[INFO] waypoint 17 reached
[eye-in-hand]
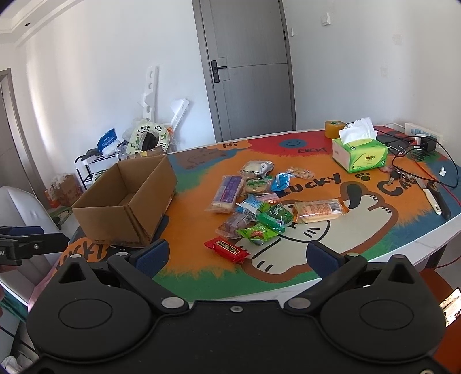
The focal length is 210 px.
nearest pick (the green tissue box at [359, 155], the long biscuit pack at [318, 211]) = The long biscuit pack.
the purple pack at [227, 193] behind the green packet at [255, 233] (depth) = 103 mm.
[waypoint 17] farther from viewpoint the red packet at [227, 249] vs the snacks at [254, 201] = The snacks.
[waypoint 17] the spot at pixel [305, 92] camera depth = 1702 mm.
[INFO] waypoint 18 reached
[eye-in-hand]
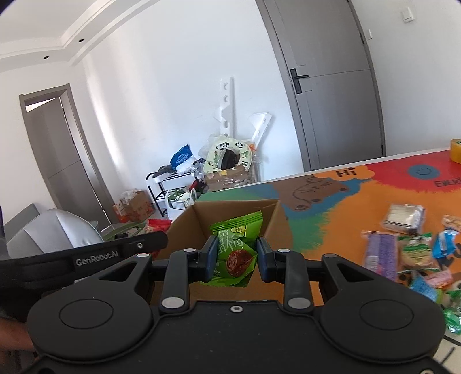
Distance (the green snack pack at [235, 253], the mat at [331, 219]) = 298 mm.
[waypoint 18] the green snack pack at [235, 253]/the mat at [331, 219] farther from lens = The mat.
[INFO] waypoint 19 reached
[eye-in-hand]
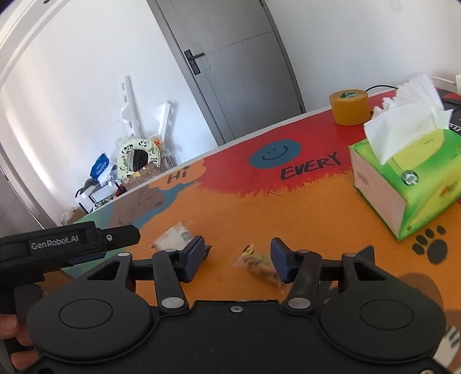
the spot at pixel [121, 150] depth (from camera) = 1458 mm.
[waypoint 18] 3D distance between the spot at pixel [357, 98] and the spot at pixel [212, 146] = 1350 mm.
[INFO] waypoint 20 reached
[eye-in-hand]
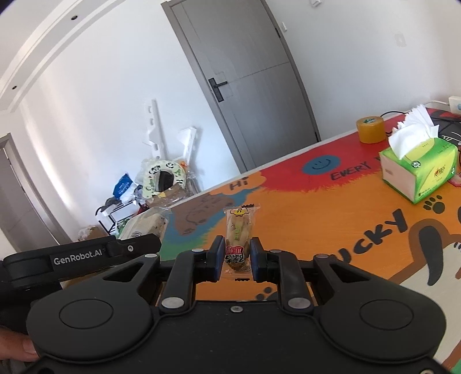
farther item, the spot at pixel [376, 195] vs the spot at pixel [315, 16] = The spot at pixel [315, 16].
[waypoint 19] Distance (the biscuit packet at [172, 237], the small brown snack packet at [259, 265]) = 116 mm.
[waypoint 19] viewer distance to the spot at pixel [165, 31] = 1308 mm.
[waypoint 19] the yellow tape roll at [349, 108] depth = 328 mm.
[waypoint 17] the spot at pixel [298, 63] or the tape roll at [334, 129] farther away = The spot at pixel [298, 63].
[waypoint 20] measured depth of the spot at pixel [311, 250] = 282 mm.
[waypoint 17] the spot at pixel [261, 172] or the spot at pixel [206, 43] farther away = The spot at pixel [206, 43].
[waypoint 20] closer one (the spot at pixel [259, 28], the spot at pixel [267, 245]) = The spot at pixel [267, 245].
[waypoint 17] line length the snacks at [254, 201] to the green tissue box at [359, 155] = 291 mm.
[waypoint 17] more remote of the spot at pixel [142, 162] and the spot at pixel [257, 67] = The spot at pixel [257, 67].
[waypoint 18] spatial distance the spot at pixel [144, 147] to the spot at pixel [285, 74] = 1638 mm.
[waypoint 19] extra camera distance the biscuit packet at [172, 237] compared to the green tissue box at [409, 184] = 123 mm.
